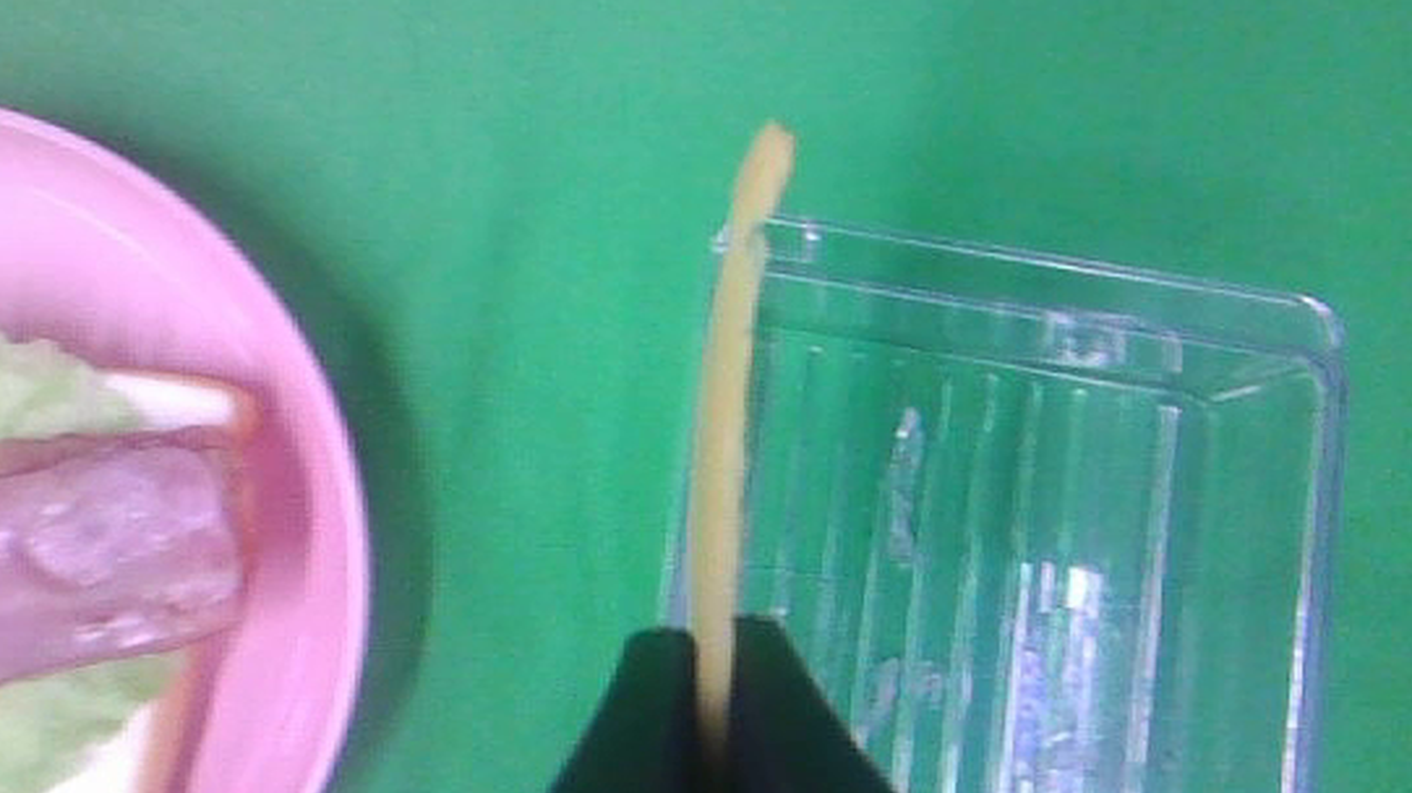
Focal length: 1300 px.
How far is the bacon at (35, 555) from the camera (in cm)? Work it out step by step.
True size: about 5.0 cm
Opposite edges: (9, 444), (62, 670)
Size in pixels = sqrt((62 - 9)^2 + (670 - 444)^2) = 232 px
Depth = focal length * true size / size in pixels = 1300 * 5.0 / 232 = 28.0 cm
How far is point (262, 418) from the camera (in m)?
0.30
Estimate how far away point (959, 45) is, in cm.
32.9
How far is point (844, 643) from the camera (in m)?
0.32
